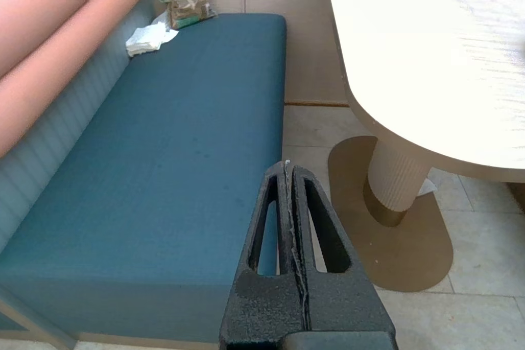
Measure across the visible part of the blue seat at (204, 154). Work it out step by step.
Actual size ≈ 115.4 cm
Opposite edges: (85, 332), (285, 36)
Size in the image = √((285 - 85)² + (332 - 36)²) = 357 px
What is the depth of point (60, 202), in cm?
70.7
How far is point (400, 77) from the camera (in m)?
0.46
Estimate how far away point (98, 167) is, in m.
0.77
